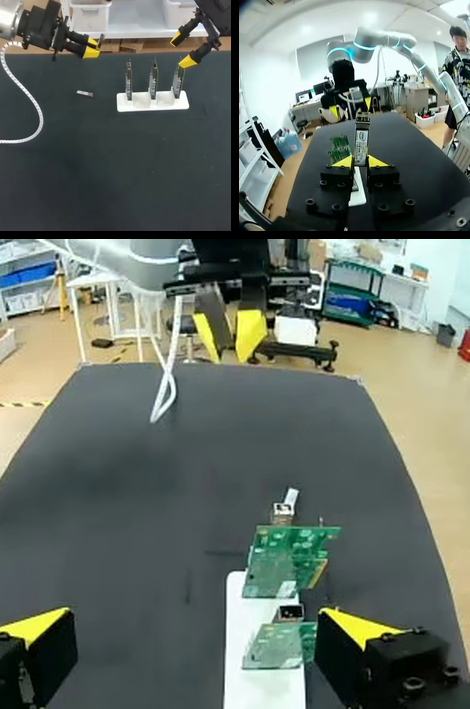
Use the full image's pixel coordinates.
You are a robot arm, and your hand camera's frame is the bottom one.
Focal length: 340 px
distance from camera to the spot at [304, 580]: 11.7 inches.
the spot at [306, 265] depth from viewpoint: 77.4 inches.
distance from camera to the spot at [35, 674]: 2.5 inches.
